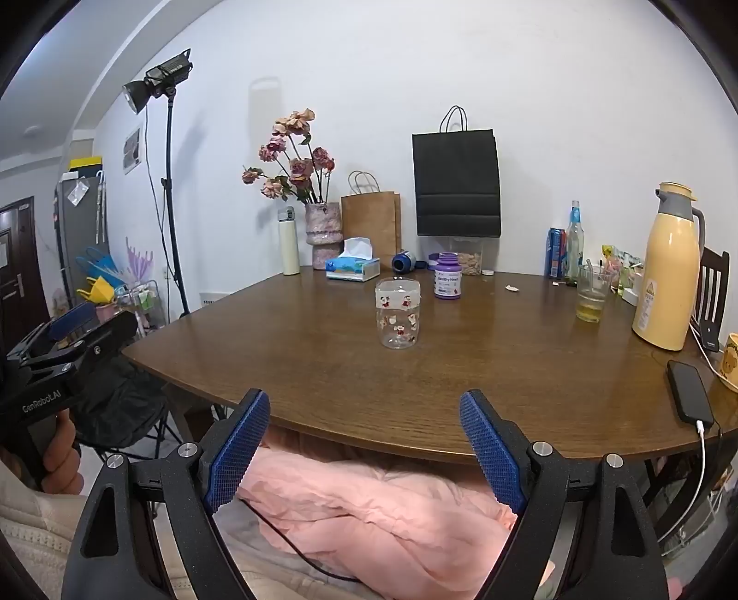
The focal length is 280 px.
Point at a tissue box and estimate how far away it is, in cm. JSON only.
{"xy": [353, 267], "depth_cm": 80.0}
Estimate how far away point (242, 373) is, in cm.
37.3
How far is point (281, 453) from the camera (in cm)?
30.3
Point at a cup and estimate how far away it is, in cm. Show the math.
Pixel: (398, 314)
Opposite edges: (376, 312), (419, 312)
Size in pixels = 419 - 376 = 43 px
Real size ≈ 6.2 cm
Distance = focal length * real size / size in pixels = 280 * 6.2 / 43 = 40.4 cm
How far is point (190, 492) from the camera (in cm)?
5.2
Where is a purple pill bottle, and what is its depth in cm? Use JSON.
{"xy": [447, 276], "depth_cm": 60.5}
